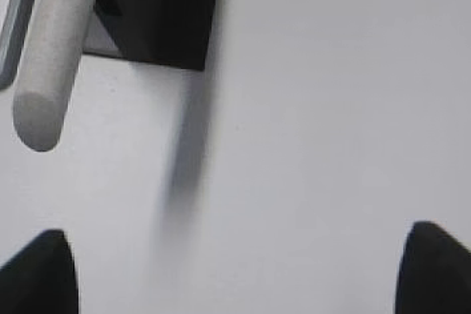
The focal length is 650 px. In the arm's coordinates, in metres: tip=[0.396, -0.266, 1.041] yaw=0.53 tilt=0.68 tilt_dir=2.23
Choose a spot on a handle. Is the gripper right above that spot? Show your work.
Handle: pixel (65, 1)
Where the gripper would land: (278, 296)
Error right in the picture ≈ -0.074 m
Error up in the picture ≈ 0.106 m
Picture right, in the arm's axes = (cos(yaw), sin(yaw)) = (cos(0.53), sin(0.53)) = (0.863, 0.506)
Picture up, in the arm's axes = (-sin(yaw), cos(yaw)) = (-0.506, 0.863)
Move = error right × picture right + error up × picture up = -0.074 × (0.863, 0.506) + 0.106 × (-0.506, 0.863) = (-0.117, 0.054) m
Target = tip + move = (0.396, -0.266) + (-0.117, 0.054) = (0.279, -0.212) m
Length of the move = √((-0.117)² + 0.054²) = 0.129 m
Lined up (within 0.02 m)? 0.129 ≥ 0.02, so no
